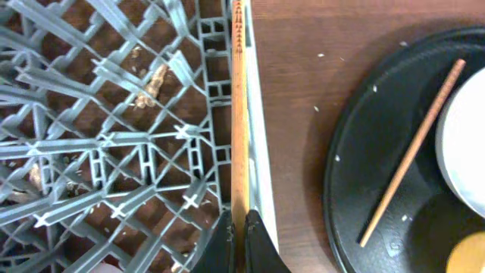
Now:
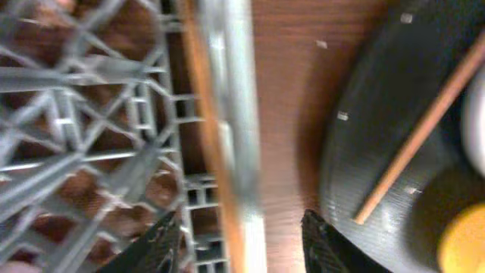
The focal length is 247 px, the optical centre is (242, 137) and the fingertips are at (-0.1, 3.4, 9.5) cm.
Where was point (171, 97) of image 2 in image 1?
[214, 147]
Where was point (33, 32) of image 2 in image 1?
[131, 110]
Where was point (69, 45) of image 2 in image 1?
[153, 117]
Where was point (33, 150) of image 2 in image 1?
[123, 184]
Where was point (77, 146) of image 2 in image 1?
[152, 181]
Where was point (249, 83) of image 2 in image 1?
[265, 136]
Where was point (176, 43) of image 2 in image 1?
[217, 113]
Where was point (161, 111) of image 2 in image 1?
[206, 157]
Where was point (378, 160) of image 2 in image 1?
[373, 192]
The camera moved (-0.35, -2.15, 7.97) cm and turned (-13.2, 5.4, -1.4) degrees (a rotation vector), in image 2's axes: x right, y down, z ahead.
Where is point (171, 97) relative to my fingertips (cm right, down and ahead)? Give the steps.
Match in image 1: (214, 147)
Lens distortion: small
Corrected for the turn = (214, 147) rotated by (13.2, -5.4, 1.4) degrees = (190, 88)
Shift in x = 190 − 171 = 19 px
Pixels from centre = 190 − 242 = -52 px
Depth = (focal length × move right − pixels from centre × move ahead) / shift = (247 × (-0.35) − (-52) × 7.97) / 19 = (-86.45 − (-414.44)) / 19 = 327.99 / 19 = 17.3 cm
Right of the camera = (x − centre x) × depth / focal length = (171 − 242) × 17.3 / 247 = -5.0 cm
Down from the camera = (y − centre y) × depth / focal length = (97 − 137) × 17.3 / 247 = -2.8 cm
Offset = (right, down, depth) − fingertips = (-5.0, -2.8, 17.3) − (-0.1, 3.4, 9.5) = (-4.9, -6.2, 7.8) cm
Would the fingertips close on that exact spot? no
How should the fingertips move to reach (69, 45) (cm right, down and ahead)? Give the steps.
Match in image 1: (153, 117)
Lens distortion: small
Corrected for the turn = (153, 117) rotated by (13.2, -5.4, 1.4) degrees = (122, 53)
Shift in x = 122 − 69 = 53 px
Pixels from centre = 122 − 242 = -120 px
Depth = (focal length × move right − pixels from centre × move ahead) / shift = (247 × (-0.35) − (-120) × 7.97) / 53 = (-86.45 − (-956.4)) / 53 = 869.95 / 53 = 16.4 cm
Right of the camera ≈ -11.7 cm
Down from the camera ≈ -6.2 cm
Offset = (right, down, depth) − fingertips = (-11.7, -6.2, 16.4) − (-0.1, 3.4, 9.5) = (-11.6, -9.6, 6.9) cm
Would the fingertips close on that exact spot? no
